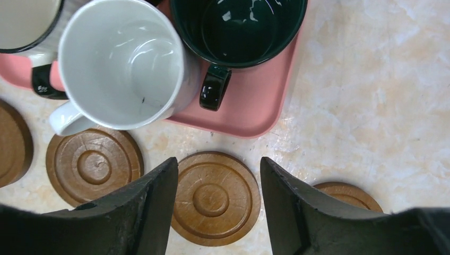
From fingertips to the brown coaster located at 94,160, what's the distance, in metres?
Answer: 0.179 m
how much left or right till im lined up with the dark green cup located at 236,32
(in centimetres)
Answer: 1.6 cm right
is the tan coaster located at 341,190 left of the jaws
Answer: nope
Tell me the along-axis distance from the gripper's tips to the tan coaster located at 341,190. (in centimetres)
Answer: 2.5 cm
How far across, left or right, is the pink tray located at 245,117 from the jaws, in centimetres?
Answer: 2.6 cm right
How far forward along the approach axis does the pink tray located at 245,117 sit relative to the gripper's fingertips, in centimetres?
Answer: 8.5 cm
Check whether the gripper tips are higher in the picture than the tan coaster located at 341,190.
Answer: yep
